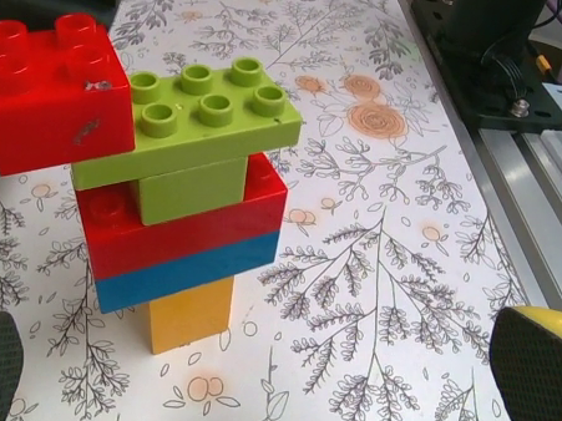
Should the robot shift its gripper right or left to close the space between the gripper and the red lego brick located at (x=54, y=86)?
Left

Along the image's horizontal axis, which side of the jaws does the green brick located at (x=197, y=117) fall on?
Left

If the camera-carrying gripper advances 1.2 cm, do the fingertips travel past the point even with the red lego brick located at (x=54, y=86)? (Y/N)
N

